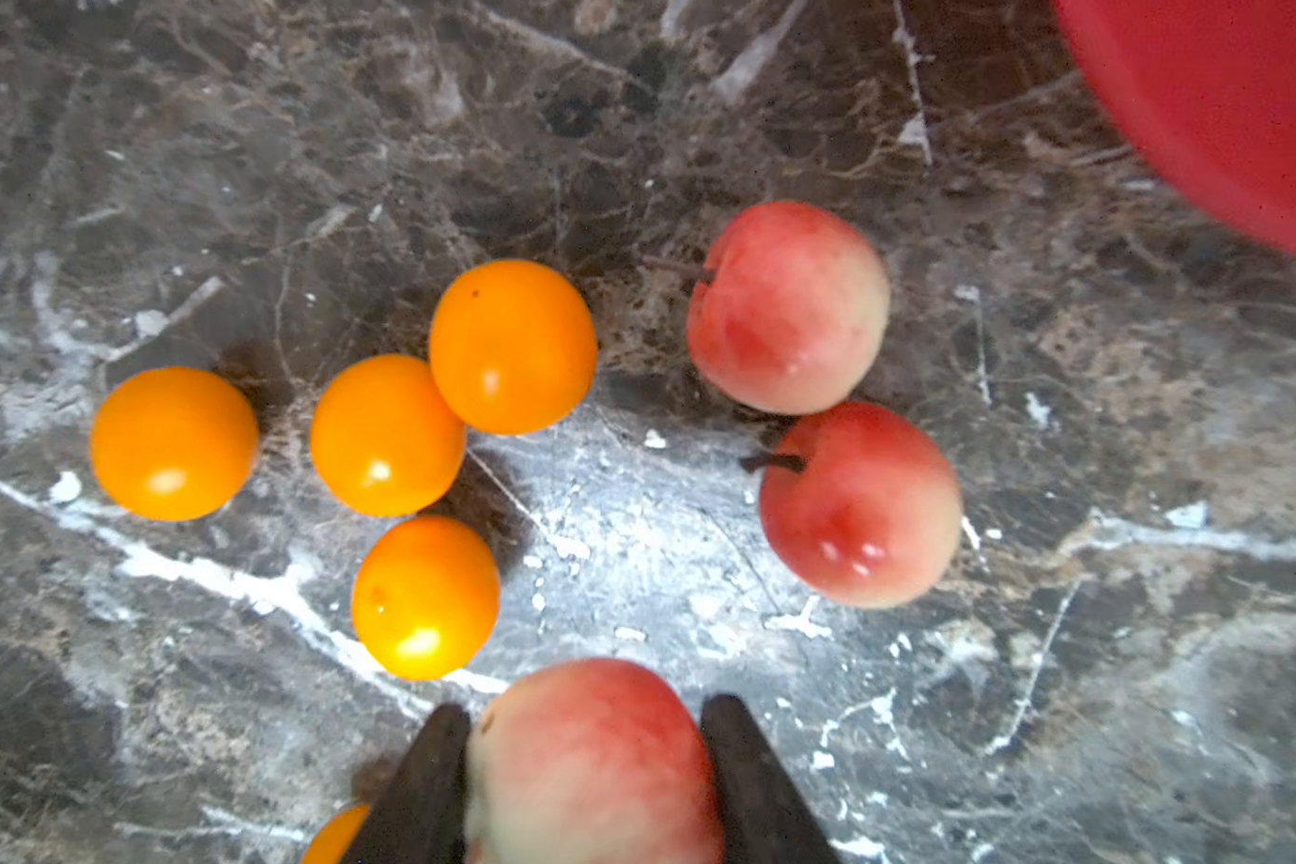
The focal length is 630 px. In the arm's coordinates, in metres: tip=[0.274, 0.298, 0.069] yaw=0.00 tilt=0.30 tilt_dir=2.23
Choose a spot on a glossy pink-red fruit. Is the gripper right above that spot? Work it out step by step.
Glossy pink-red fruit: pixel (594, 829)
Spot straight below the gripper: (591, 735)
Offset right in the image: about 0.004 m
Offset up in the image: about 0.007 m (measured in the arm's xy plane; from this camera angle, the point appears below the landing spot)
Image right, in the arm's axes = (cos(yaw), sin(yaw)) = (cos(0.00), sin(0.00)) = (1.000, 0.000)
Image up, in the arm's axes = (-sin(yaw), cos(yaw)) = (0.000, 1.000)
Move = offset right * image right + offset up * image up = 0.004 * (1.000, 0.000) + 0.007 * (0.000, 1.000) = (0.004, 0.007) m
Goal = tip + move = (0.274, 0.298) + (0.004, 0.007) = (0.278, 0.305) m
Distance to move = sqrt(0.004^2 + 0.007^2) = 0.008 m
Lined up (within 0.02 m)? 0.008 < 0.02, so yes
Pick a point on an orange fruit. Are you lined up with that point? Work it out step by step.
Orange fruit: pixel (512, 336)
Spot straight below the gripper: (591, 735)
Offset right in the image: about -0.022 m
Offset up in the image: about 0.050 m
Image right, in the arm's axes = (cos(yaw), sin(yaw)) = (cos(0.00), sin(0.00)) = (1.000, 0.000)
Image up, in the arm's axes = (-sin(yaw), cos(yaw)) = (0.000, 1.000)
Move = offset right * image right + offset up * image up = -0.022 * (1.000, 0.000) + 0.050 * (0.000, 1.000) = (-0.022, 0.050) m
Goal = tip + move = (0.274, 0.298) + (-0.022, 0.050) = (0.252, 0.348) m
Distance to move = sqrt((-0.022)^2 + 0.050^2) = 0.055 m
Lined up (within 0.02 m)? 0.055 >= 0.02, so no
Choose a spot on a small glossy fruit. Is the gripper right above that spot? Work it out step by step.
Small glossy fruit: pixel (174, 434)
Spot straight below the gripper: (591, 735)
Offset right in the image: about -0.099 m
Offset up in the image: about 0.027 m
Image right, in the arm's axes = (cos(yaw), sin(yaw)) = (cos(0.00), sin(0.00)) = (1.000, 0.000)
Image up, in the arm's axes = (-sin(yaw), cos(yaw)) = (0.000, 1.000)
Move = offset right * image right + offset up * image up = -0.099 * (1.000, 0.000) + 0.027 * (0.000, 1.000) = (-0.099, 0.027) m
Goal = tip + move = (0.274, 0.298) + (-0.099, 0.027) = (0.175, 0.325) m
Distance to move = sqrt((-0.099)^2 + 0.027^2) = 0.103 m
Lined up (within 0.02 m)? 0.103 >= 0.02, so no
